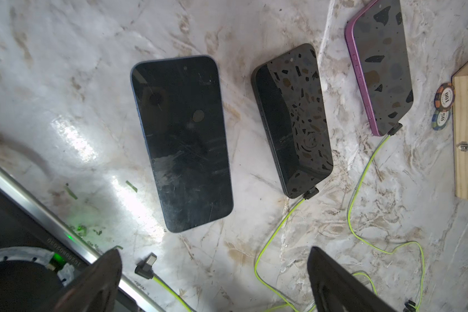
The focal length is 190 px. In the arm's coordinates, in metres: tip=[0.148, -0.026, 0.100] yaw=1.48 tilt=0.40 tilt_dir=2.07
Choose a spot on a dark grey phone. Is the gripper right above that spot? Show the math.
Dark grey phone: at (176, 86)
Spot straight below the gripper: (184, 187)
Error right in the image ≈ -0.004 m
Error up in the image ≈ 0.084 m
Image right, in the arm's axes = (cos(yaw), sin(yaw)) = (cos(1.48), sin(1.48)) = (0.091, 0.996)
Image up, in the arm's axes = (-sin(yaw), cos(yaw)) = (-0.996, 0.091)
Move = error right · image right + error up · image up = -0.004 · (0.091, 0.996) + 0.084 · (-0.996, 0.091) = (-0.084, 0.004) m
New position = tip + move = (0.148, -0.026) + (-0.084, 0.004) = (0.064, -0.022) m
Distance to move = √((-0.084)² + 0.004²) = 0.084 m
Lined up (within 0.02 m)? 0.084 ≥ 0.02, so no
